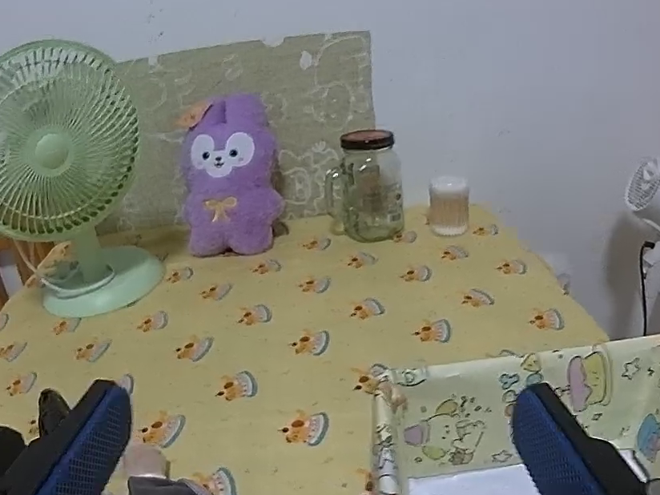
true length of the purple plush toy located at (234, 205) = 22 cm.
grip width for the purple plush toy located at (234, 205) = 12 cm.
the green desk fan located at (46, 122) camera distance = 43 cm.
